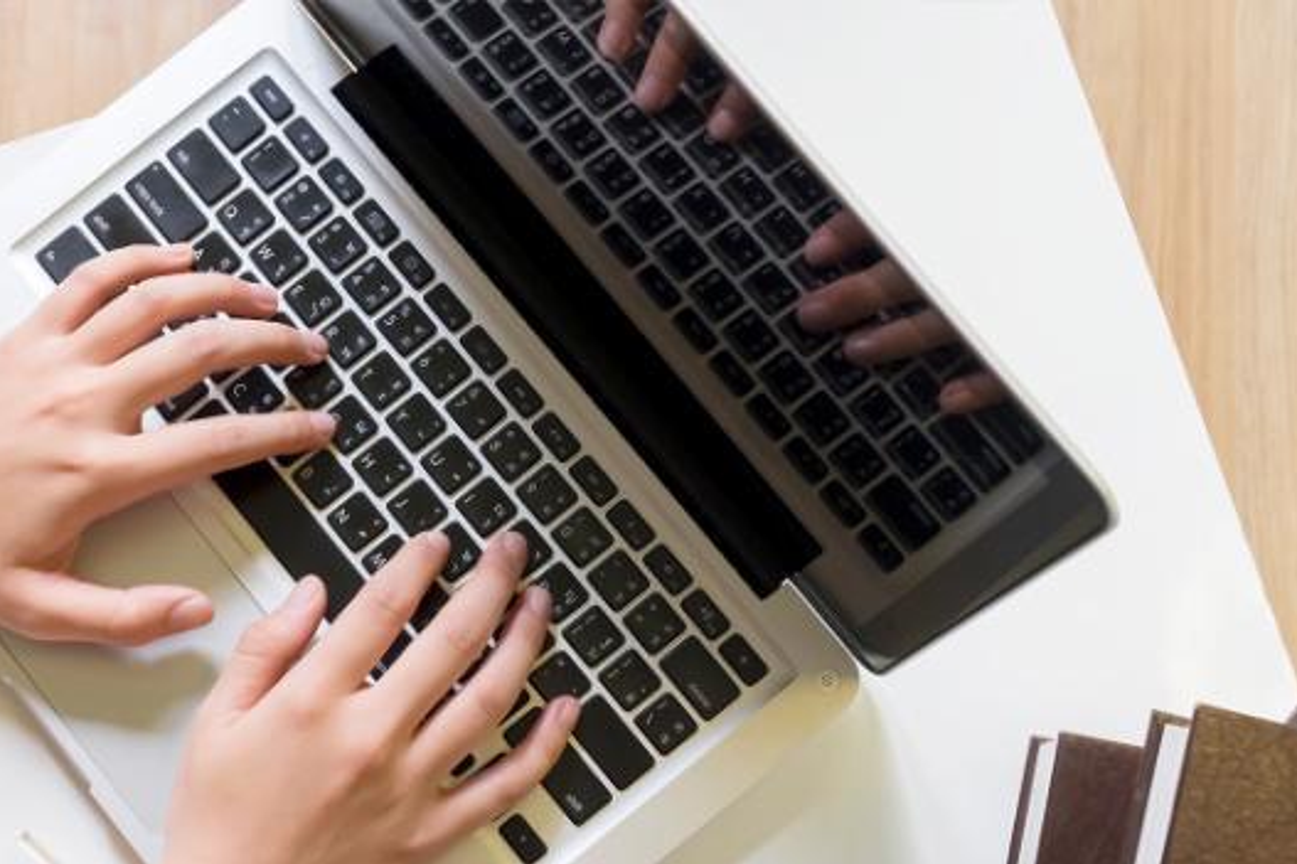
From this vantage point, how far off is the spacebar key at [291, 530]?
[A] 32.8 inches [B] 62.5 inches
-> A
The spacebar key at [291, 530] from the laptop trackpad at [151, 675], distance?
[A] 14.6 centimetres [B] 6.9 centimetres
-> B
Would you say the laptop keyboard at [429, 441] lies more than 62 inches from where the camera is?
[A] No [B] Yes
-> A
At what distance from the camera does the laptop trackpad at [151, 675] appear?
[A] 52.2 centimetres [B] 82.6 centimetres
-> B
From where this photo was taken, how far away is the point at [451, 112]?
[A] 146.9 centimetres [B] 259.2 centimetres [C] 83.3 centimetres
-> C
